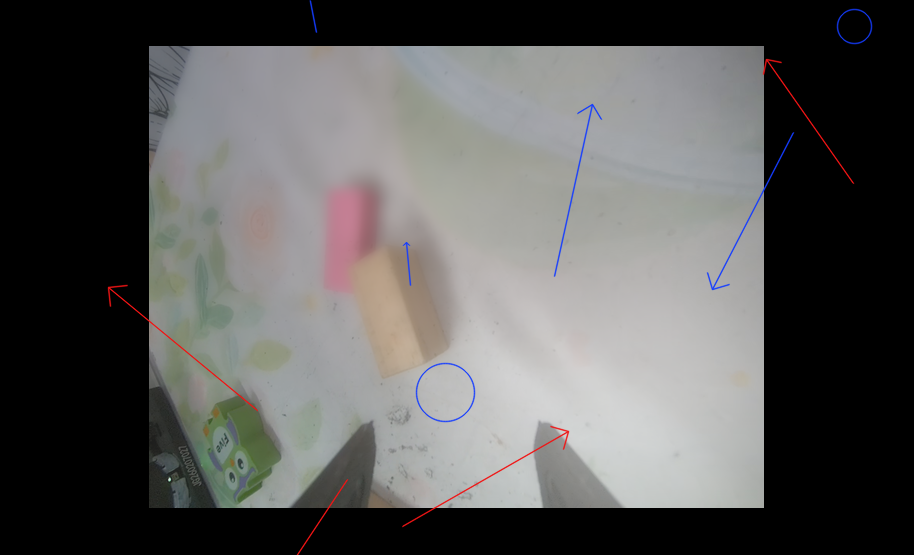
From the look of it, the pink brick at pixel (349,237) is 6.3 in from the camera.
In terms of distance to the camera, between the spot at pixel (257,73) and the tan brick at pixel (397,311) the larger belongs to the spot at pixel (257,73).
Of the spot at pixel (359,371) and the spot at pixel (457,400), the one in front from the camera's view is the spot at pixel (457,400).
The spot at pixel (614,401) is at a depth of 4.7 in.
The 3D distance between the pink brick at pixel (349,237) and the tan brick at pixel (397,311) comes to 2.4 in.
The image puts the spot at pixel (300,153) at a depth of 7.7 in.
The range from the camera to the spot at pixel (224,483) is 9.5 in.
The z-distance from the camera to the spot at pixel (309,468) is 7.7 in.
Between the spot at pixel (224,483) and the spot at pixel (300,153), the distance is 11.8 in.
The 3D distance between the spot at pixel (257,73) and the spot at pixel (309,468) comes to 11.7 in.
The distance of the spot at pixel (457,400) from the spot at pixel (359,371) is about 2.9 in.
